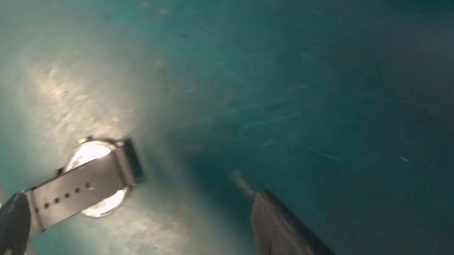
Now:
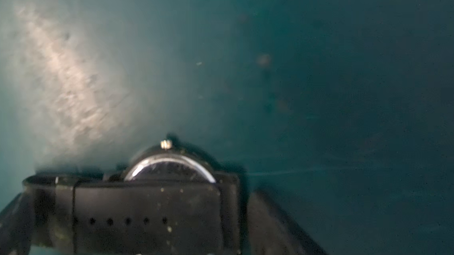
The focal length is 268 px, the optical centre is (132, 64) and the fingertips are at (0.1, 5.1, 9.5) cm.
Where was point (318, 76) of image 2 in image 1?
[191, 66]
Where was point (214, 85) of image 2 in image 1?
[135, 83]
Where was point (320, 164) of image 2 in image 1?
[200, 117]
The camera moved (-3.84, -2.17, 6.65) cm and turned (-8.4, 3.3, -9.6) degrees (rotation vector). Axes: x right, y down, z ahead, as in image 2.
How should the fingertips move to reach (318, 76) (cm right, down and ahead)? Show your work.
In image 1: (191, 66)
Lens distortion: small
Without the rotation = (191, 66) rotated by (8.4, -3.3, 9.6) degrees = (178, 35)
Parallax in x = 178 - 318 = -140 px
Pixels from centre = 178 - 132 = 46 px
Depth = (focal length * move right - pixels from centre * move ahead) / parallax = (268 * (-3.84) - 46 * 6.65) / (-140) = (-1029.12 - 305.9) / (-140) = -1335.02 / (-140) = 9.5 cm
Right of the camera = (x - centre x) * depth / focal length = (318 - 132) * 9.5 / 268 = 6.6 cm
Down from the camera = (y - centre y) * depth / focal length = (76 - 64) * 9.5 / 268 = 0.4 cm
Offset = (right, down, depth) - fingertips = (6.6, 0.4, 9.5) - (0.1, 5.1, 9.5) = (6.5, -4.7, 0.0) cm
Between the fingers? no
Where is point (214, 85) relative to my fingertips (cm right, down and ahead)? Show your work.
In image 1: (135, 83)
Lens distortion: small
Without the rotation = (135, 83) rotated by (8.4, -3.3, 9.6) degrees = (120, 43)
Parallax in x = 120 - 214 = -94 px
Pixels from centre = 120 - 132 = -12 px
Depth = (focal length * move right - pixels from centre * move ahead) / parallax = (268 * (-3.84) - (-12) * 6.65) / (-94) = (-1029.12 - (-79.8)) / (-94) = -949.32 / (-94) = 10.1 cm
Right of the camera = (x - centre x) * depth / focal length = (214 - 132) * 10.1 / 268 = 3.1 cm
Down from the camera = (y - centre y) * depth / focal length = (85 - 64) * 10.1 / 268 = 0.8 cm
Offset = (right, down, depth) - fingertips = (3.1, 0.8, 10.1) - (0.1, 5.1, 9.5) = (3.0, -4.3, 0.6) cm
Between the fingers? no
